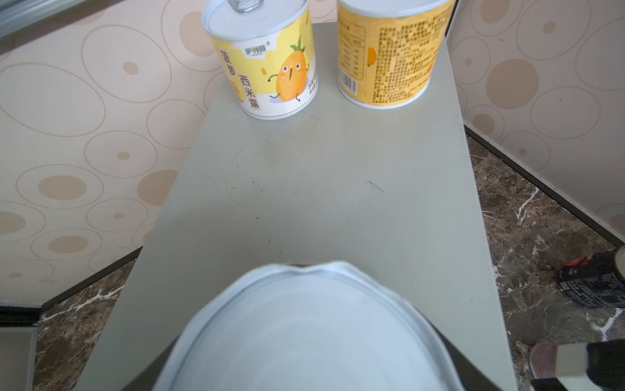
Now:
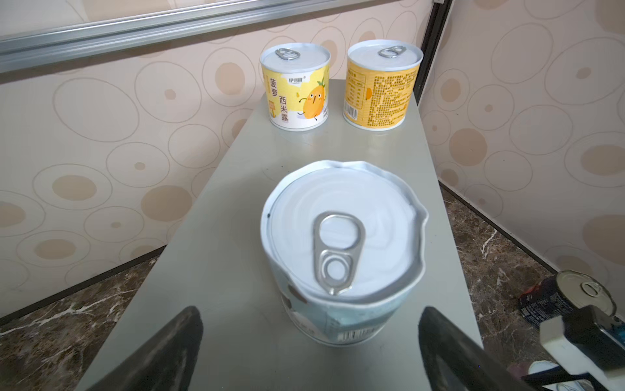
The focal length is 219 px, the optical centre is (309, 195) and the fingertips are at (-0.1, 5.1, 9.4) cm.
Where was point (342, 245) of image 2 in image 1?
out of view
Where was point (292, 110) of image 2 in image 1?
[261, 93]
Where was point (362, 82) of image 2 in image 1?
[360, 39]
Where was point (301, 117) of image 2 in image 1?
[276, 100]
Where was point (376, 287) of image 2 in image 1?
out of view
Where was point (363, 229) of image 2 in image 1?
out of view
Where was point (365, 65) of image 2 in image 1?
[364, 10]
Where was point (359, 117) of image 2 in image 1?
[360, 91]
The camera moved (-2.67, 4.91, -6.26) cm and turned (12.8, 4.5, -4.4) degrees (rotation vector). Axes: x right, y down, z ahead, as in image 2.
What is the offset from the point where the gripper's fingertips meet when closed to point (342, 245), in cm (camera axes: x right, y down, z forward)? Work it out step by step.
Same point in image 1: out of view, so can't triangulate
Depth by eye ≈ 9.2 cm
Right of the camera = (x − centre x) × depth ÷ focal length = (342 − 309) × 9.2 ÷ 219 = 1.4 cm
Down from the camera = (y − centre y) × depth ÷ focal length = (245 − 195) × 9.2 ÷ 219 = 2.1 cm
Offset = (right, down, depth) − fingertips = (1.4, 2.1, 9.2) − (-0.1, 5.1, 9.4) = (1.5, -3.0, -0.2) cm
If I closed now, would that point be between the fingertips? no
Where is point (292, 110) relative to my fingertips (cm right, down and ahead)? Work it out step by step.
Same point in image 1: (261, 93)
Lens distortion: small
Without the rotation = (261, 93) rotated by (-12.8, -4.5, 4.4) degrees = (253, 143)
Disparity in x = 253 − 292 = -39 px
Pixels from centre = 253 − 309 = -56 px
Depth = (focal length × move right − pixels from centre × move ahead) ÷ disparity = (219 × (-2.67) − (-56) × (-6.26)) ÷ (-39) = (-584.73 − 350.56) ÷ (-39) = -935.29 ÷ (-39) = 24.0 cm
Right of the camera ≈ -1.9 cm
Down from the camera ≈ -8.7 cm
Offset = (right, down, depth) − fingertips = (-1.9, -8.7, 24.0) − (-0.1, 5.1, 9.4) = (-1.8, -13.8, 14.6) cm
If I closed now, would that point be between the fingertips? no
